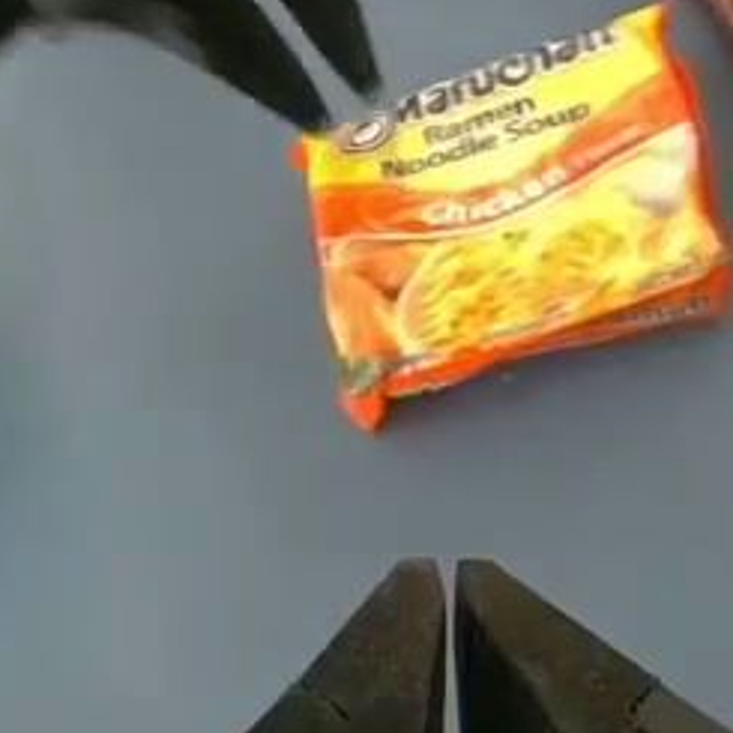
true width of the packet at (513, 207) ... 11.9 centimeters
